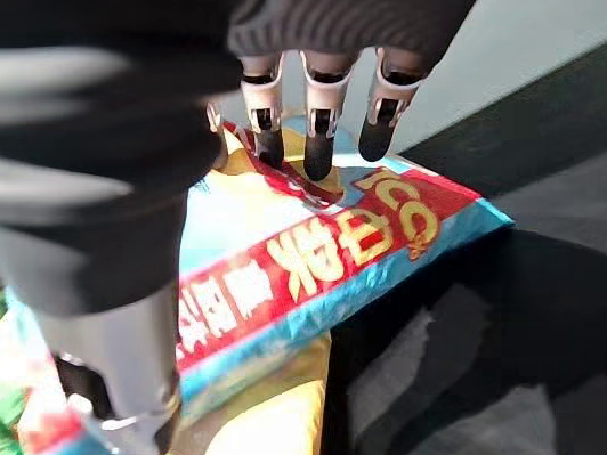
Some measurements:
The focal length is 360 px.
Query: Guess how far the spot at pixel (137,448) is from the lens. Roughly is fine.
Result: approximately 85 mm
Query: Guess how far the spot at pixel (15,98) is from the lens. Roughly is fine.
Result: approximately 40 mm
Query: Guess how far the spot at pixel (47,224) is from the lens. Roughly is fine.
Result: approximately 48 mm
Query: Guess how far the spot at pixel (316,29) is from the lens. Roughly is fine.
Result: approximately 74 mm
